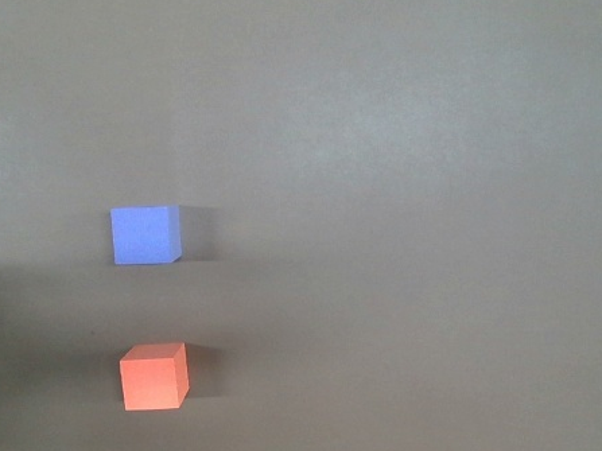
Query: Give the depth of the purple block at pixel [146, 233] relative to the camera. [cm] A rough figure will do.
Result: The depth is 55 cm.
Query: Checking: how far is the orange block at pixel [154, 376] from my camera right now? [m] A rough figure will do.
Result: It's about 0.58 m away.
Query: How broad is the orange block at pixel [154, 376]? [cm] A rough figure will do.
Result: roughly 8 cm
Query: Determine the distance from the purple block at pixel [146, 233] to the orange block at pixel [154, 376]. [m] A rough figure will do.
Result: Around 0.16 m, point to point.
